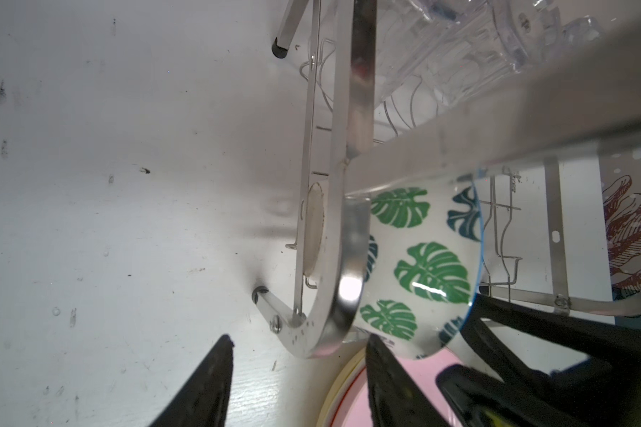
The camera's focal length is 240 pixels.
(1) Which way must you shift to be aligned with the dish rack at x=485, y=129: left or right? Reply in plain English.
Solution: To bring the tool in line with the dish rack at x=485, y=129, nudge it right.
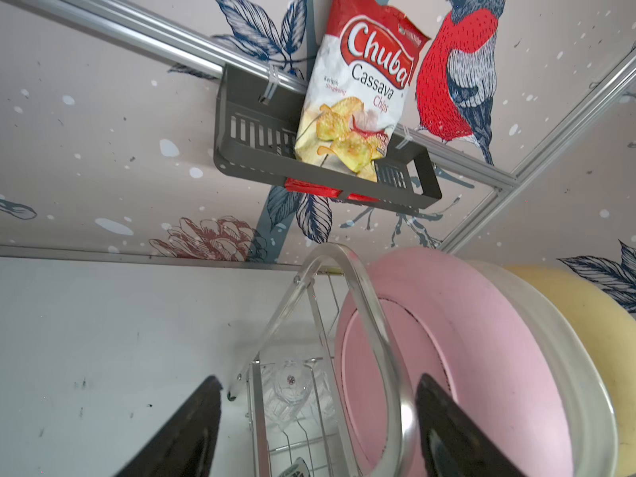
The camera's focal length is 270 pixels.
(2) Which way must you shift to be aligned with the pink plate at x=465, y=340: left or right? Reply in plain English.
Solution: To bring the tool in line with the pink plate at x=465, y=340, nudge it right.
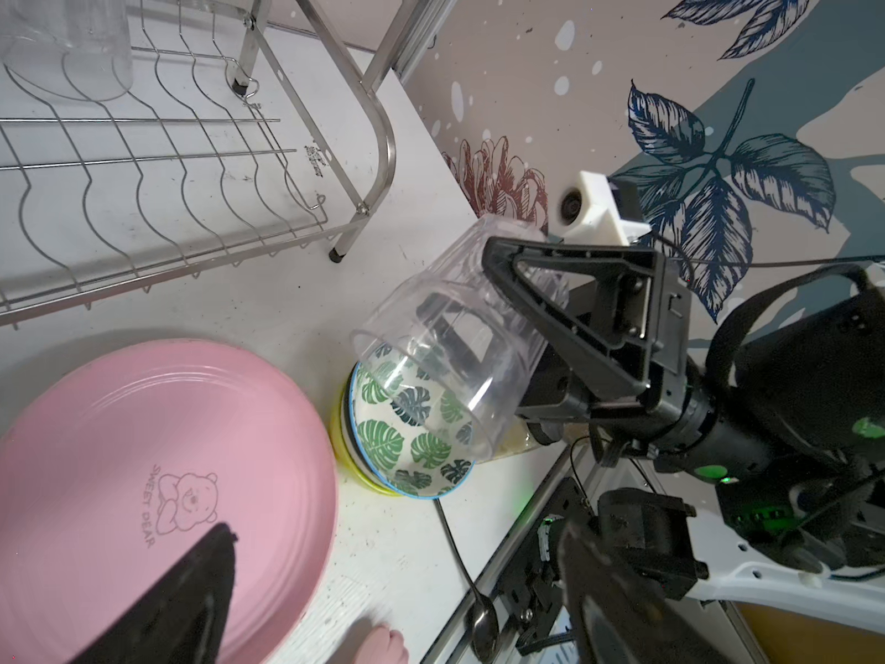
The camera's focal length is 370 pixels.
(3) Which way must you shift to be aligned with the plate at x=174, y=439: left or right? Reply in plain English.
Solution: To bring the tool in line with the plate at x=174, y=439, nudge it left.
